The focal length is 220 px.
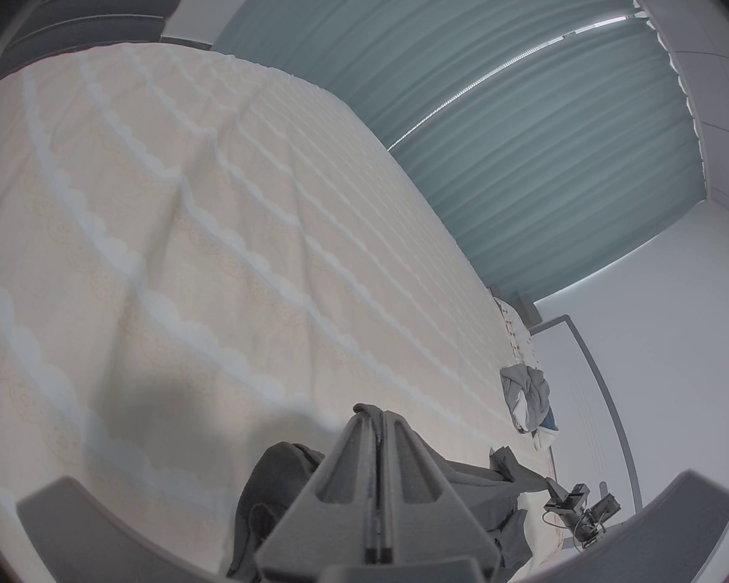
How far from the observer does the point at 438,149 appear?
3.866 feet

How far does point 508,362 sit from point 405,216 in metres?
0.754

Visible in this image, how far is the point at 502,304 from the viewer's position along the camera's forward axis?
4.529ft

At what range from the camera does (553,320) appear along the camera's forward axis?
1.444m

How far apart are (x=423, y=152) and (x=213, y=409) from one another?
4.924 feet

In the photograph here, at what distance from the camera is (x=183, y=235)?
134 mm

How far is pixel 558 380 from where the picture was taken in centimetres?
108.4

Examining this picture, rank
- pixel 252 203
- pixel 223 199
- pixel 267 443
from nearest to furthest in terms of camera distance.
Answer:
1. pixel 267 443
2. pixel 223 199
3. pixel 252 203

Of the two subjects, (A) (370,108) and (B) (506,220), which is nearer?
(A) (370,108)

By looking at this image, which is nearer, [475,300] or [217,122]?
[217,122]

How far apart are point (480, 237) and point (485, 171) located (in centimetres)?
46.5

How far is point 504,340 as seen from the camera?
3.150ft

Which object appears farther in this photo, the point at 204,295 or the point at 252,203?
the point at 252,203

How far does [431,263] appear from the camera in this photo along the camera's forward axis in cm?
54.7

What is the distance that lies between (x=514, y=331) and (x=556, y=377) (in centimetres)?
46.7

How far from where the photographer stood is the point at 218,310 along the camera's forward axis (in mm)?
134

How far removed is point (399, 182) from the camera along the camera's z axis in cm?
78.8

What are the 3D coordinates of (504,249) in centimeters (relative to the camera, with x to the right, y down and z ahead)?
(103.5, -32.2, 148.1)

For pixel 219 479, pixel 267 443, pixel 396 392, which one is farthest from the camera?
pixel 396 392

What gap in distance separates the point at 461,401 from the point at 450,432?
81mm

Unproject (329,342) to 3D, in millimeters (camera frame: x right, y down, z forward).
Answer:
(-31, 45, 197)

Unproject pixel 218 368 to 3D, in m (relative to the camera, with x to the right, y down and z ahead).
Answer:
(-0.089, 0.046, 0.118)

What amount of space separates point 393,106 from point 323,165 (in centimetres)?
114.7
